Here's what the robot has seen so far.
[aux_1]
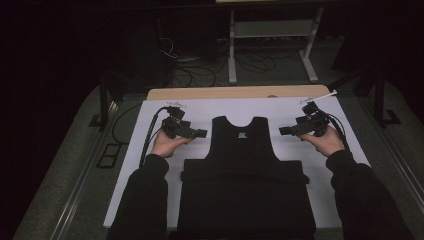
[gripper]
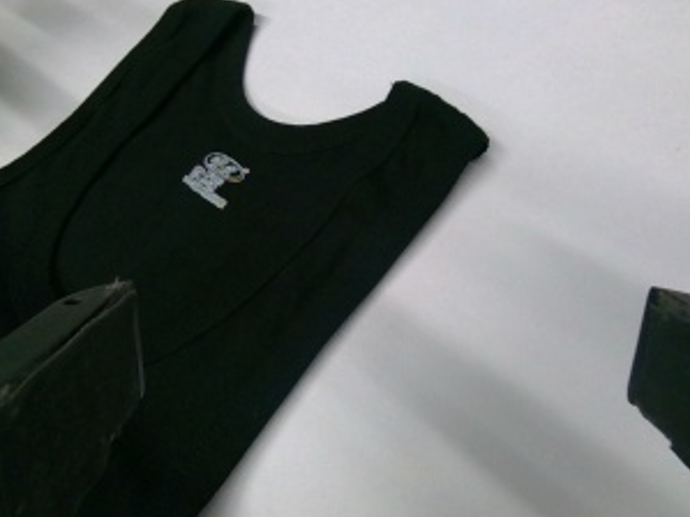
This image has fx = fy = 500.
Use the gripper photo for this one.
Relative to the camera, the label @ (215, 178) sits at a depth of 22.8cm.
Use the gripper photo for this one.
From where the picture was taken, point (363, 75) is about 24.0cm away.
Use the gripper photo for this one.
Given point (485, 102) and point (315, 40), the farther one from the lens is point (315, 40).
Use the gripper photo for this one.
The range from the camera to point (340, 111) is 23.2cm.
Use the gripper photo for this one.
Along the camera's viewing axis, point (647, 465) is 14.5cm out.
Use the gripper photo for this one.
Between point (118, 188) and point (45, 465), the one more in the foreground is point (45, 465).
